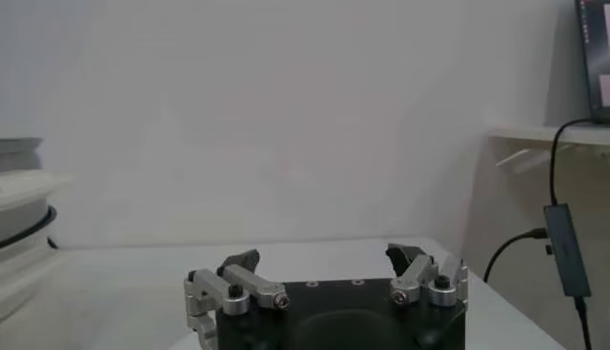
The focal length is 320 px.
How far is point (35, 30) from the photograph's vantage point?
51.8 cm

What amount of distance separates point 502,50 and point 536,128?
166 mm

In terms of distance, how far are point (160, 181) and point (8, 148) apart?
34.6 centimetres

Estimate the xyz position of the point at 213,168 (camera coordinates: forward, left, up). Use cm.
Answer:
(58.2, 17.6, 2.3)

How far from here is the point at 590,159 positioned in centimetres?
47.4

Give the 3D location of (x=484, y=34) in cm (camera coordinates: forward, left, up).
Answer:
(55.8, -31.8, 26.3)

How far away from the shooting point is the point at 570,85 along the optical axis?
58.1 cm

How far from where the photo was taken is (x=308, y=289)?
0.525 feet

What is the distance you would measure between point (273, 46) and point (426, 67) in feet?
0.909

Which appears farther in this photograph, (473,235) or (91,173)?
(473,235)

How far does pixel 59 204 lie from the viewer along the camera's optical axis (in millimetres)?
567

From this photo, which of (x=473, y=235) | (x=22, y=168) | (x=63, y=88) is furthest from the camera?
(x=473, y=235)

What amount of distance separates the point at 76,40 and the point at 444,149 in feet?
2.225

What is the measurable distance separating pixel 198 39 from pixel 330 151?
30.2 cm

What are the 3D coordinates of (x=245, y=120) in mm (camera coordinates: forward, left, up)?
(568, 113, 110)

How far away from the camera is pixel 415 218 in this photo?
0.621 meters

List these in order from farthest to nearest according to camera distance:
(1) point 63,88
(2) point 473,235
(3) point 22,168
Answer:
1. (2) point 473,235
2. (1) point 63,88
3. (3) point 22,168

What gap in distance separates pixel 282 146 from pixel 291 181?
0.067m

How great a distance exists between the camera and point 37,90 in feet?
1.751

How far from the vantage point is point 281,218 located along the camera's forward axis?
61.0cm

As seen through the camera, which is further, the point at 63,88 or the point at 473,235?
the point at 473,235

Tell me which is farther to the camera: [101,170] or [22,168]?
[101,170]

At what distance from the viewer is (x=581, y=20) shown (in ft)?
1.750
